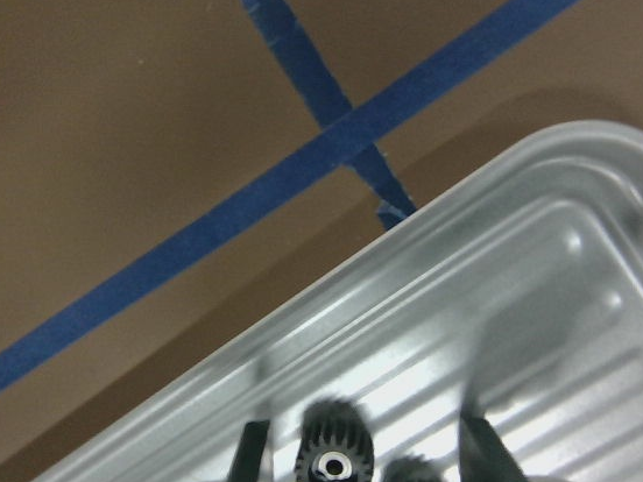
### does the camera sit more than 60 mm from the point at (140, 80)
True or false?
True

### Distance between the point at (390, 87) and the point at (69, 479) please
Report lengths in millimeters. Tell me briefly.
Looks like 146 mm.

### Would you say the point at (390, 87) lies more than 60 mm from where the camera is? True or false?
True

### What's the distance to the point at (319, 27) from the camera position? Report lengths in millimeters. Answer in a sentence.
It's about 140 mm away.

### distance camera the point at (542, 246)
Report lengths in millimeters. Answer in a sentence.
The point at (542, 246) sits about 141 mm away.

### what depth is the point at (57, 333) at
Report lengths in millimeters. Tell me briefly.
Estimated at 162 mm.

